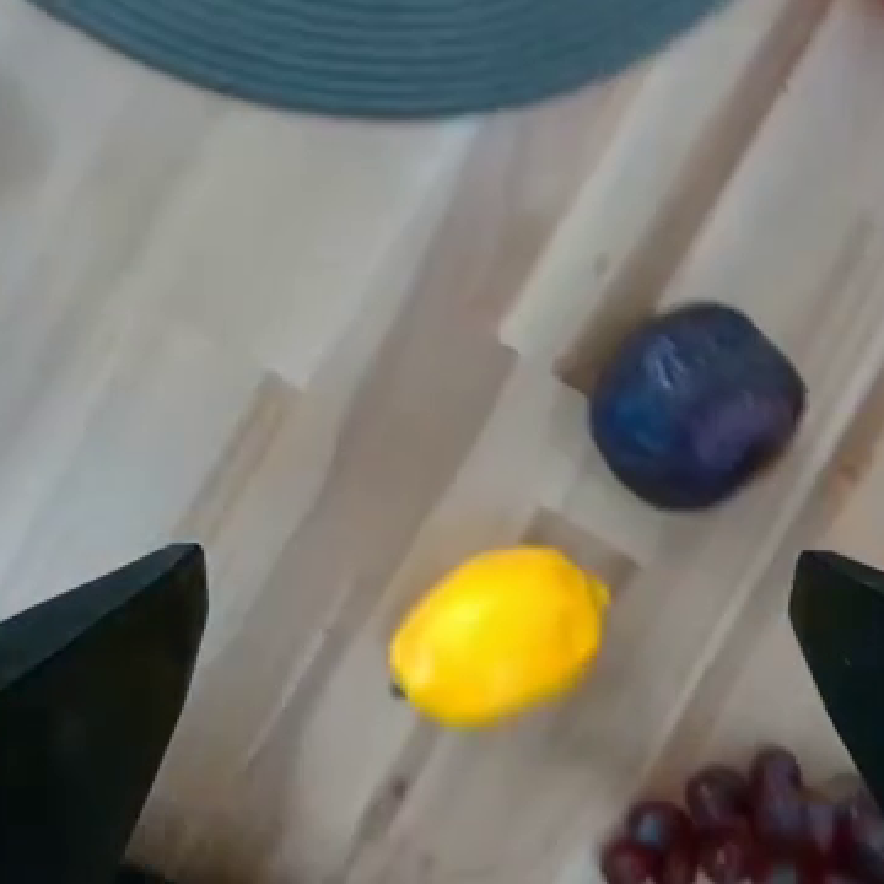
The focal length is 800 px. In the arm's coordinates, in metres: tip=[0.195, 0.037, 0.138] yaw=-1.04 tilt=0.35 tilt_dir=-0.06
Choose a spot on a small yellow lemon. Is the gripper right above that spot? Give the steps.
Small yellow lemon: at (494, 637)
Where the gripper would land: (385, 480)
Error right in the picture ≈ 0.026 m
Error up in the picture ≈ -0.042 m
Picture right, in the arm's axes = (cos(yaw), sin(yaw)) = (cos(-1.04), sin(-1.04)) = (0.506, -0.862)
Picture up, in the arm's axes = (-sin(yaw), cos(yaw)) = (0.862, 0.506)
Move = error right * picture right + error up * picture up = 0.026 * (0.506, -0.862) + (-0.042) * (0.862, 0.506) = (-0.023, -0.044) m
Goal = tip + move = (0.195, 0.037) + (-0.023, -0.044) = (0.172, -0.007) m
Length of the move = sqrt((-0.023)^2 + (-0.044)^2) = 0.050 m
Lined up (within 0.02 m)? 0.050 >= 0.02, so no
